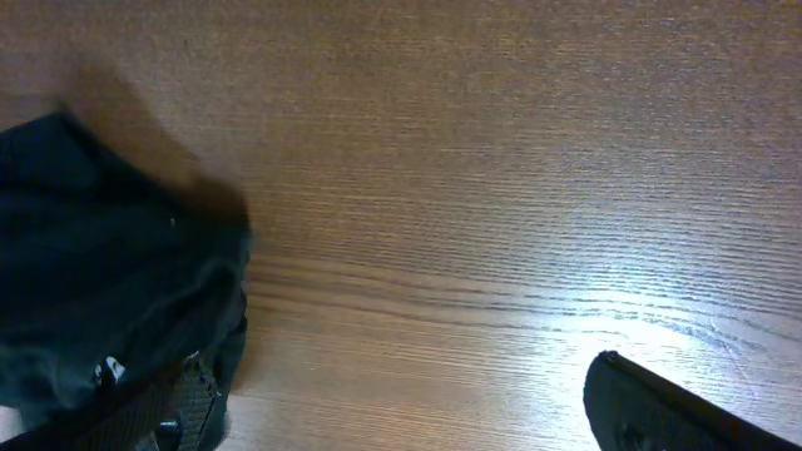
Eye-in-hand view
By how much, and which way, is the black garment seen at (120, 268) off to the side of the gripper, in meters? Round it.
It's 0.13 meters to the left.
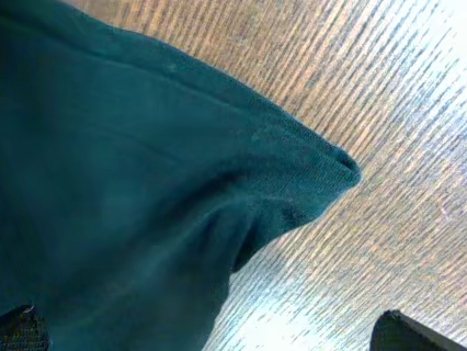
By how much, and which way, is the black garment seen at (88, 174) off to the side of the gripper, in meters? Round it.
It's 0.04 meters to the left.
